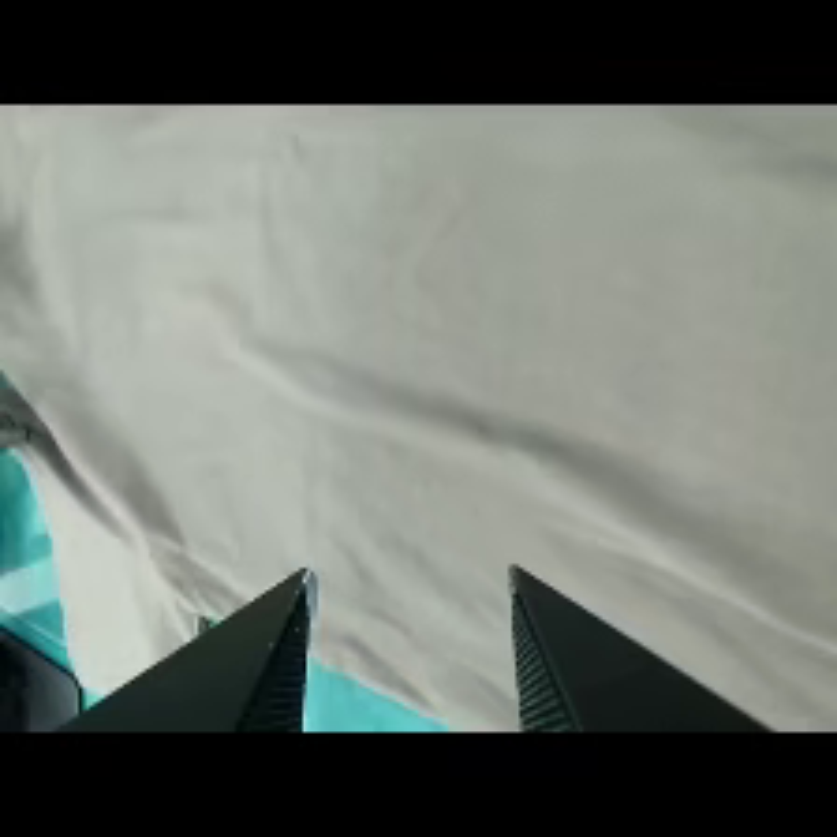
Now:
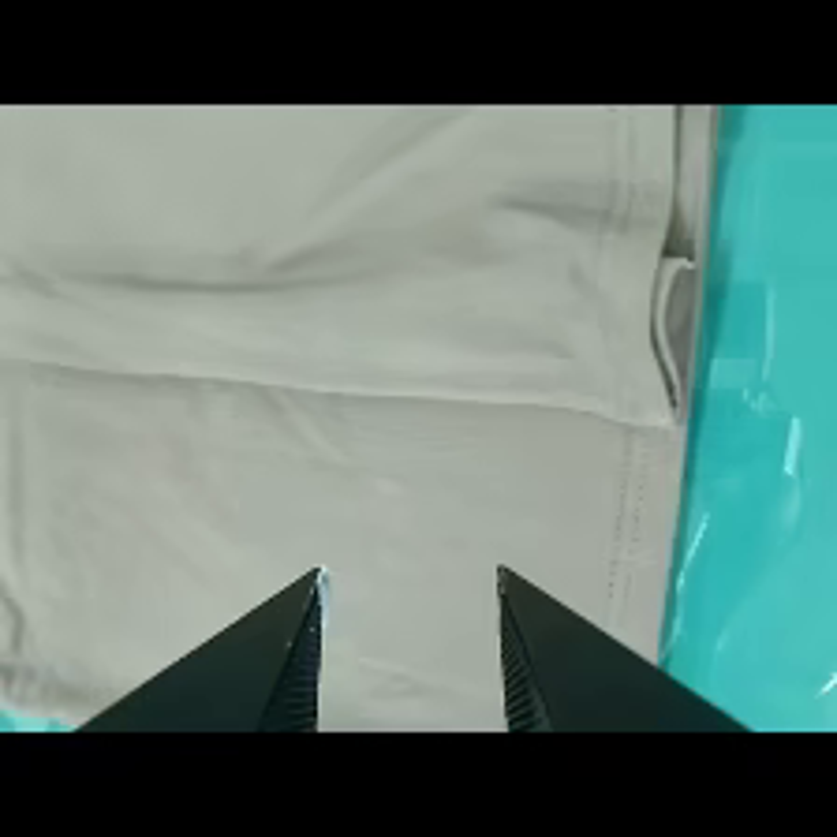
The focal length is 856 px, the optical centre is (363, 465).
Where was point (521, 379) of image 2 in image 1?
out of view
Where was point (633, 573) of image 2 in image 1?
out of view
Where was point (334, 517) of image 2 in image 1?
[614, 528]
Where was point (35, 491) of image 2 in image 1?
[297, 453]
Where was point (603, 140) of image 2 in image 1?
out of view
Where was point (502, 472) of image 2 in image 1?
out of view
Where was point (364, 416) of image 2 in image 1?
[663, 413]
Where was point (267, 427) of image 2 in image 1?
[541, 414]
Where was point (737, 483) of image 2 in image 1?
out of view
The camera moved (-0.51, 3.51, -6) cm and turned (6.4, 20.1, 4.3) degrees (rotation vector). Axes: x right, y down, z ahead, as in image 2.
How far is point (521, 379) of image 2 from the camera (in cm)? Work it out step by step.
Same point in image 1: out of view, so can't triangulate
Estimated depth ≈ 35.3 cm
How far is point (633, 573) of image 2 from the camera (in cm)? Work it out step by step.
Same point in image 1: out of view, so can't triangulate
Estimated depth ≈ 35.8 cm
